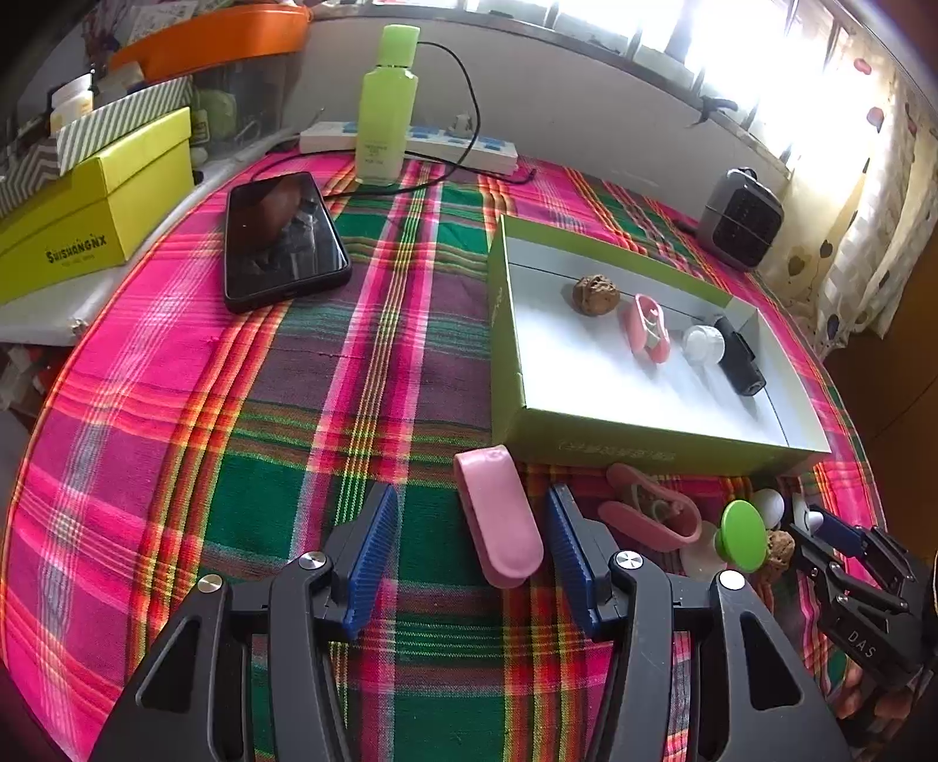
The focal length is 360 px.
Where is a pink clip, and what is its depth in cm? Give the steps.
Pixel: (493, 498)
Endpoints: (469, 526), (529, 506)
Size in the image = √((529 − 469)² + (526 − 506)²) = 63 px
Real size ≈ 2.0 cm
Depth = focal length × real size / size in the image = 360 × 2.0 / 63 = 11.4 cm
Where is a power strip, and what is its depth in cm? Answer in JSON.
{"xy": [493, 155], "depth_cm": 33.0}
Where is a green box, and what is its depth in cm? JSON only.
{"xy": [574, 398], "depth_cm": 17.0}
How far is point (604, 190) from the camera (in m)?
0.410
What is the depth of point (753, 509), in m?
0.119
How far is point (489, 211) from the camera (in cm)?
27.2
